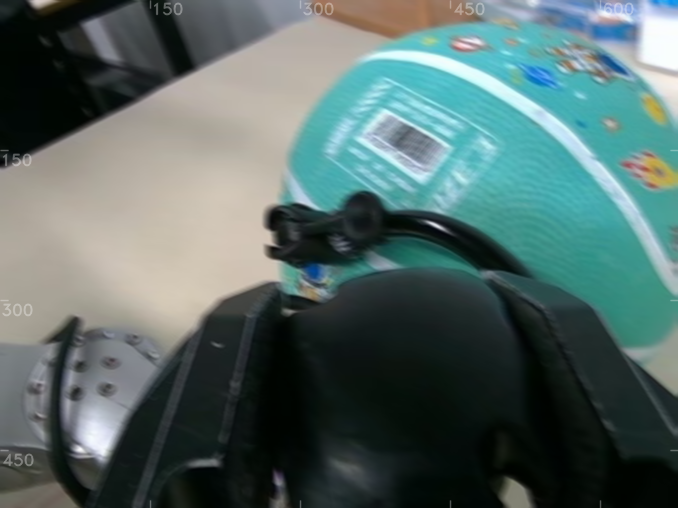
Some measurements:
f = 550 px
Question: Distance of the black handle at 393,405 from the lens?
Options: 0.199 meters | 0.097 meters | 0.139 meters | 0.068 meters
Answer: 0.068 meters

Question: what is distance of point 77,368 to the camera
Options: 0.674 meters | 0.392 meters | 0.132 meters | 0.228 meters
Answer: 0.228 meters

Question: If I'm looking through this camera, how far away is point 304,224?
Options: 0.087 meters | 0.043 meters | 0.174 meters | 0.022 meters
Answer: 0.174 meters

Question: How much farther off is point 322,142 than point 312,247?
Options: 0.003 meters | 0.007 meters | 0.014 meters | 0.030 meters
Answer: 0.030 meters

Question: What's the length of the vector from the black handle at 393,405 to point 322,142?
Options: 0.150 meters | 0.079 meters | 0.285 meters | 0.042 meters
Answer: 0.150 meters

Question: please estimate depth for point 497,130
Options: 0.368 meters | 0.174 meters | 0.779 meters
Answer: 0.174 meters

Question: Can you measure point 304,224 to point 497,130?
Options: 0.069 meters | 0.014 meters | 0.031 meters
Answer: 0.069 meters

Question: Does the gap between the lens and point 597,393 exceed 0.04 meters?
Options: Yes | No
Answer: Yes

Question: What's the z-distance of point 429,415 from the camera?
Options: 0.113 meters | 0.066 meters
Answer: 0.066 meters

